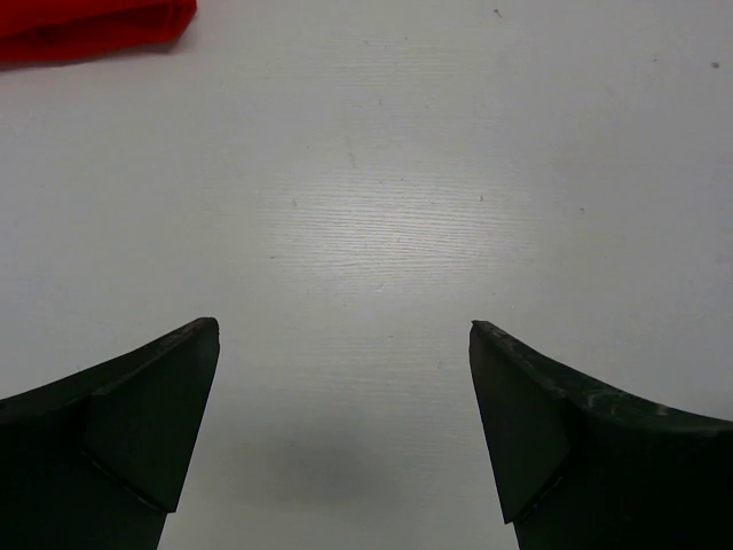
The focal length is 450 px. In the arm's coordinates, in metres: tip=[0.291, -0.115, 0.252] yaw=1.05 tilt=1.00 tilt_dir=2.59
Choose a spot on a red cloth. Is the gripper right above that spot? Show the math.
Red cloth: at (39, 29)
Going straight down, the gripper lands at: (343, 332)
Error right in the image: about -0.259 m
Error up in the image: about 0.255 m
Image right, in the arm's axes = (cos(yaw), sin(yaw)) = (cos(1.05), sin(1.05)) = (0.498, 0.867)
Image up, in the arm's axes = (-sin(yaw), cos(yaw)) = (-0.867, 0.498)
Move = error right * image right + error up * image up = -0.259 * (0.498, 0.867) + 0.255 * (-0.867, 0.498) = (-0.350, -0.098) m
Goal = tip + move = (0.291, -0.115) + (-0.350, -0.098) = (-0.059, -0.213) m
Distance to move = sqrt((-0.350)^2 + (-0.098)^2) = 0.363 m
Lined up (within 0.02 m)? 0.363 >= 0.02, so no
